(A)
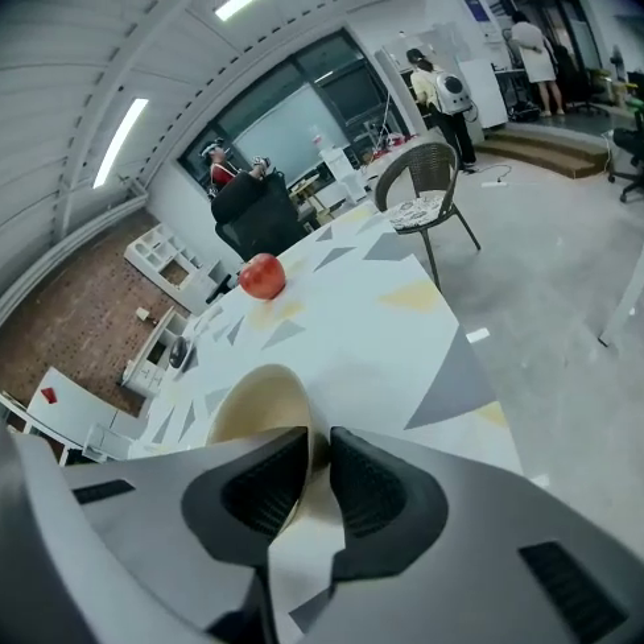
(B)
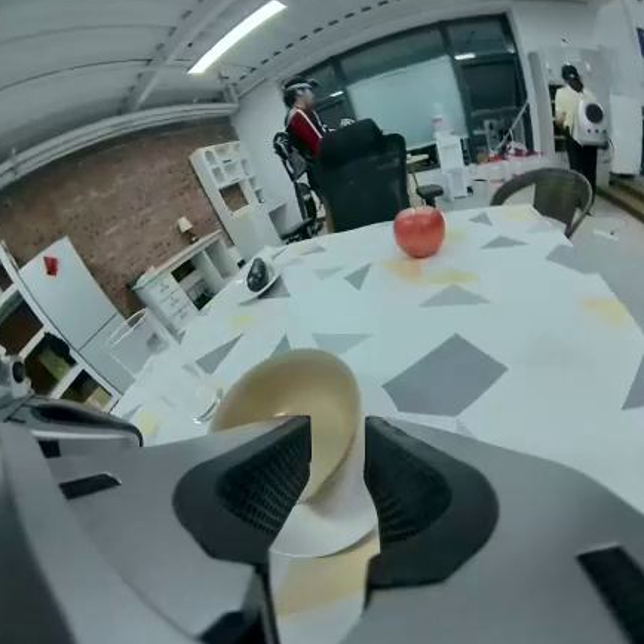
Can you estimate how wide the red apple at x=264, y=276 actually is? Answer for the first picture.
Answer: 0.076 metres.
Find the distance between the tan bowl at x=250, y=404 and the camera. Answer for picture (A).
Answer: 0.150 metres.
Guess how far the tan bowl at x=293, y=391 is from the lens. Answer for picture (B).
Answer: 0.178 metres.
